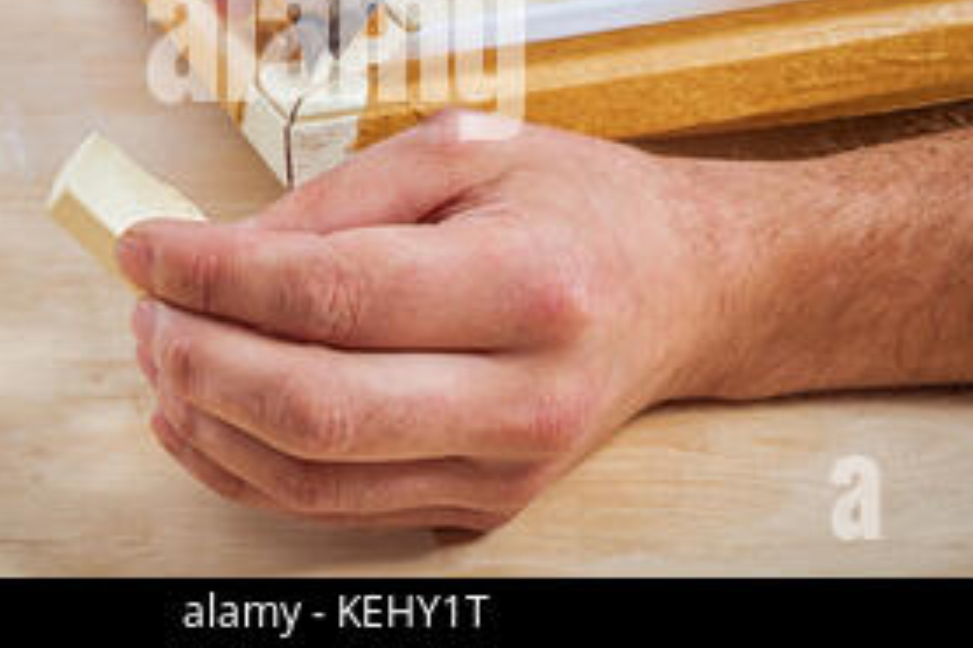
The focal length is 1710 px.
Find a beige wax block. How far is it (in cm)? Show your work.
Pixel: (110, 197)
Edge pixels: (54, 190), (204, 215)
Span in pixels = √((204 − 54)² + (215 − 190)²) = 152 px
True span ≈ 3.6 cm
Distance = focal length × true span ÷ span in pixels = 1710 × 3.6 ÷ 152 = 40.5 cm
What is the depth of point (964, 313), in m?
0.434
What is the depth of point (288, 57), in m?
0.494
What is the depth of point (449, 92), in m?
0.478
